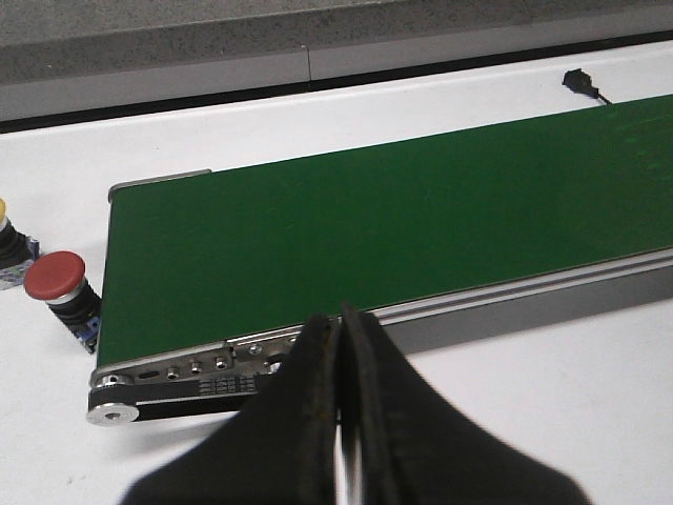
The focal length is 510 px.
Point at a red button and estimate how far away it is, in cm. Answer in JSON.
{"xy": [57, 273], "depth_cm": 34.2}
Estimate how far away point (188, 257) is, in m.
0.353
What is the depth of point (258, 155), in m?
0.519
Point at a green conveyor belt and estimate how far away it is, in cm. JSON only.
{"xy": [232, 253], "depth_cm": 35.4}
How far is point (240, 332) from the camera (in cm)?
31.3
